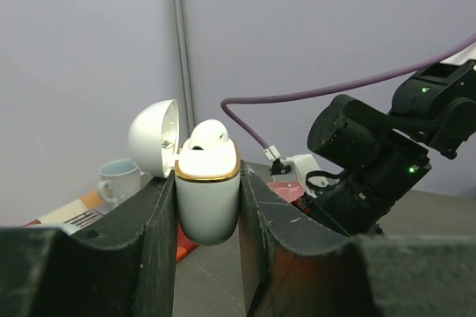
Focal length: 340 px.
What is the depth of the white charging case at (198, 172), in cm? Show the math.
Actual span ≈ 5.2 cm
Edge pixels: (151, 105), (235, 225)
Span in pixels = √((235 − 151)² + (225 − 105)²) = 146 px
Depth = focal length × actual span ÷ span in pixels = 340 × 5.2 ÷ 146 = 12.1 cm
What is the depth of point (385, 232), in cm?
56.8
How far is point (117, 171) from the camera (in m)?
0.718
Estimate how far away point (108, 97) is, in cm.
82.8
